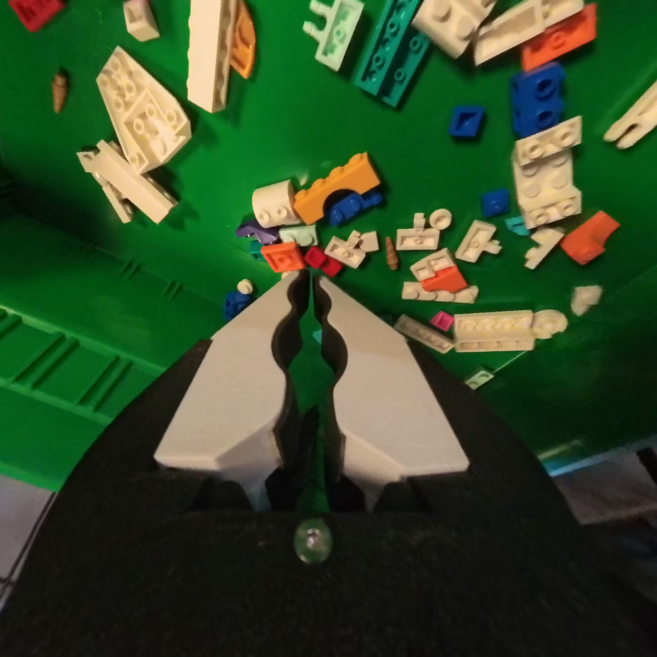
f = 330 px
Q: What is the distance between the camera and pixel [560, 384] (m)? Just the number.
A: 0.15
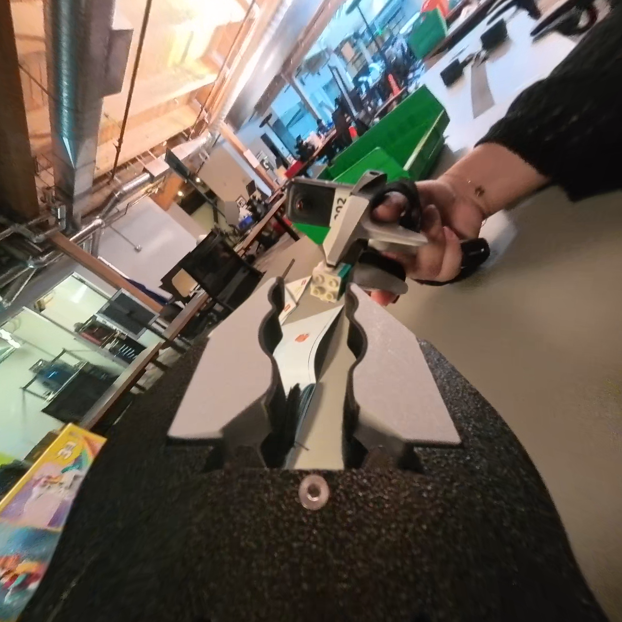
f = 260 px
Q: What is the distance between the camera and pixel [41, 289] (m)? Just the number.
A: 4.55
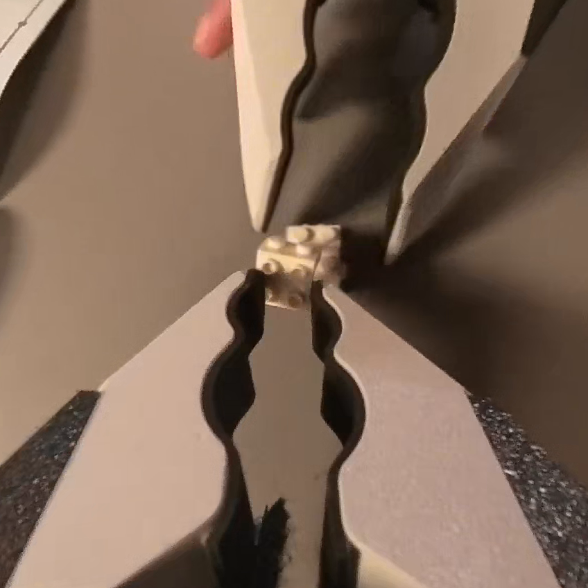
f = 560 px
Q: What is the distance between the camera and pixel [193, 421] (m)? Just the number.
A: 0.09
